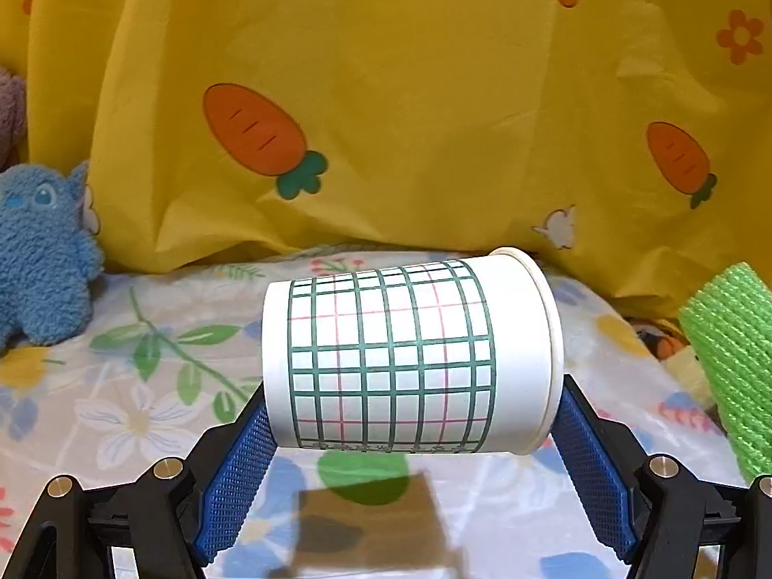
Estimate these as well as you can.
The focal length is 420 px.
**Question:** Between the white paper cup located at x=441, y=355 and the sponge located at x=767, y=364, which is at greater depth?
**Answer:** the sponge

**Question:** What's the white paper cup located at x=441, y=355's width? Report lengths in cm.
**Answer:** 5.2cm

